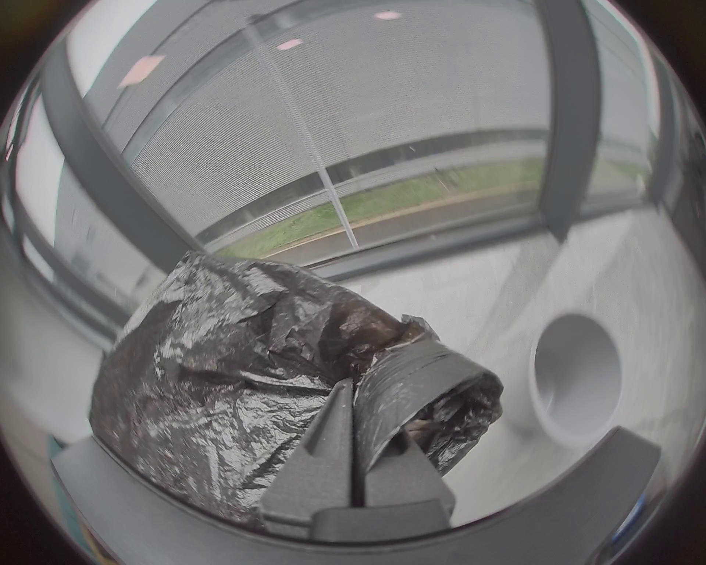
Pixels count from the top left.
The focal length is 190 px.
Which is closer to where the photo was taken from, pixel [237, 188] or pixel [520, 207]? That would be pixel [237, 188].
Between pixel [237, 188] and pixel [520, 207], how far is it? roughly 102.1 centimetres
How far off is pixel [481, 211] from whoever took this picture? About 60.3 centimetres.
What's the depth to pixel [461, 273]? Roughly 59.3 centimetres from the viewpoint.
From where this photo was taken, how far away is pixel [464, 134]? The depth is 41.0 centimetres.
